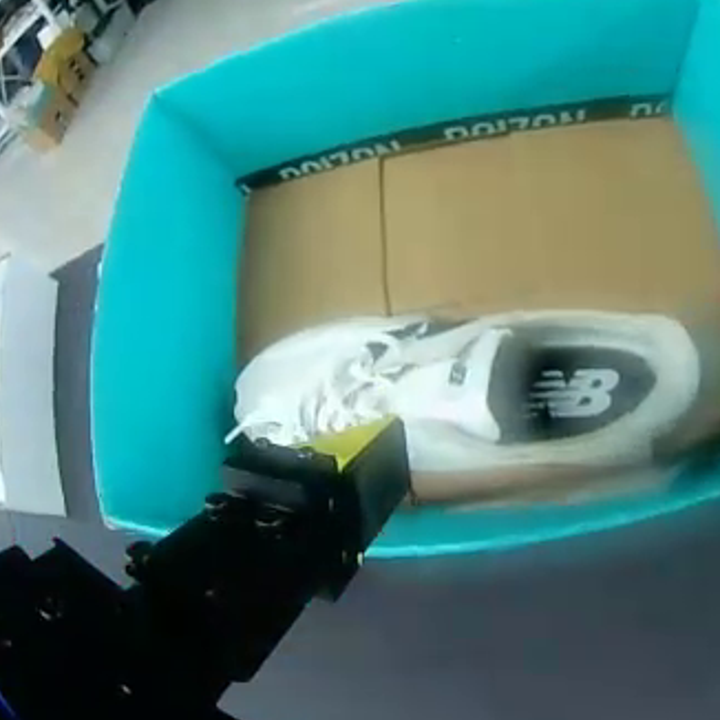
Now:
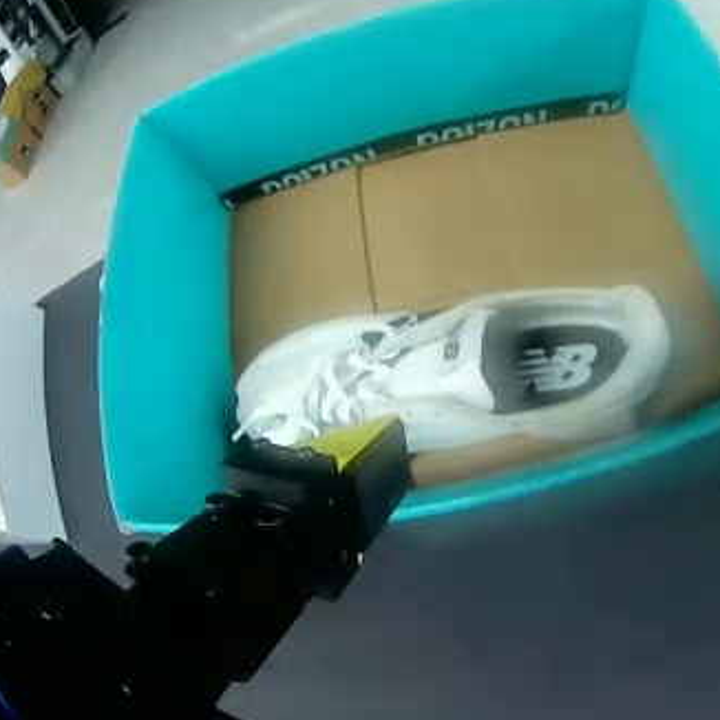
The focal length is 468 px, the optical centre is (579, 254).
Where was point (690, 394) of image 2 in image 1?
[716, 426]
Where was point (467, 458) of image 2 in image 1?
[472, 476]
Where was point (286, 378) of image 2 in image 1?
[286, 381]
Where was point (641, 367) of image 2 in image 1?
[667, 398]
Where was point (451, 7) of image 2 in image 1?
out of view
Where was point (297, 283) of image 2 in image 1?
[309, 276]
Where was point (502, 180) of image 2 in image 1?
[533, 181]
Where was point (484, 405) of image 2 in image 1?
[489, 435]
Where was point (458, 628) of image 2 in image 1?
[448, 645]
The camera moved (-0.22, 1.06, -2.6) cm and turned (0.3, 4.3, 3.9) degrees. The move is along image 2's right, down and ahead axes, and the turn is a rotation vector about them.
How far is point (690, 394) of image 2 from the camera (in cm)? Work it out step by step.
Same point in image 1: (716, 426)
Lens distortion: too large to triangulate
Depth by eye ~ 31.8 cm
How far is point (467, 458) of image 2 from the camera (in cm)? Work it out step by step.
Same point in image 1: (472, 476)
Lens distortion: too large to triangulate
Depth by eye ~ 28.6 cm
